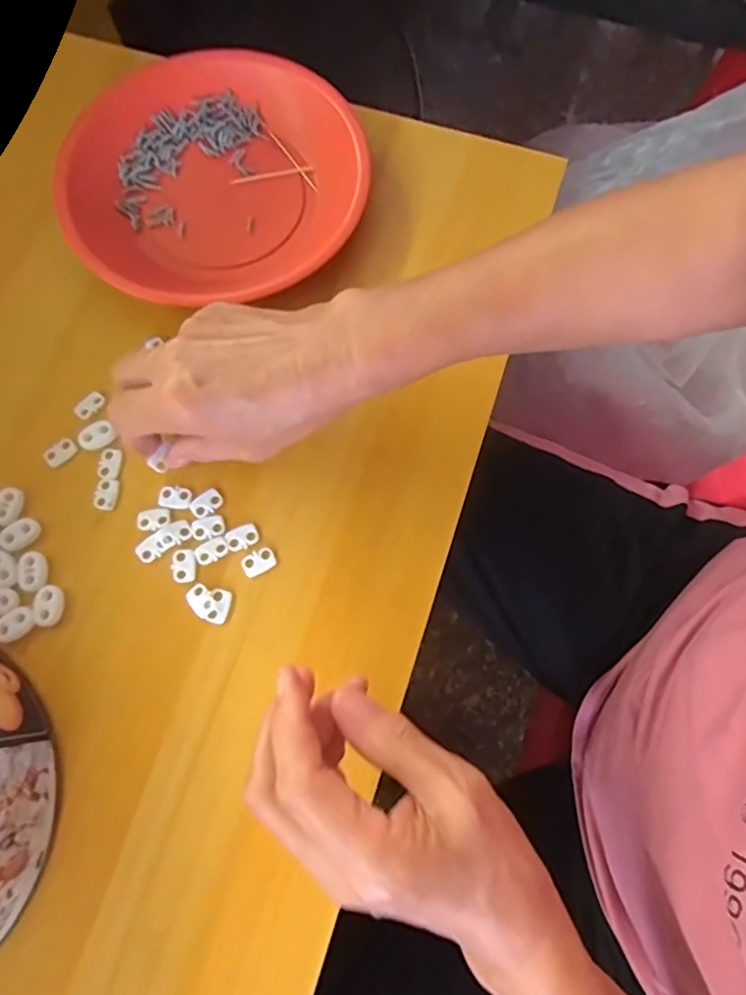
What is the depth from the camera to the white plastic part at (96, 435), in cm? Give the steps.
Opposite edges: (79, 445), (112, 427)
Actual size across the line of sight ≈ 2.3 cm
Size in the image = sqrt((112 - 79)^2 + (445 - 427)^2) = 38 px
Focal length ≈ 610 px
Distance = focal length * actual size / size in the image = 610 * 2.3 / 38 = 36.9 cm
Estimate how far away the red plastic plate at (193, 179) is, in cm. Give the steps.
Opposite edges: (54, 177), (371, 177)
Actual size across the line of sight ≈ 21.0 cm
Size in the image = 371 - 54 = 317 px
Distance = focal length * actual size / size in the image = 610 * 21.0 / 317 = 40.4 cm
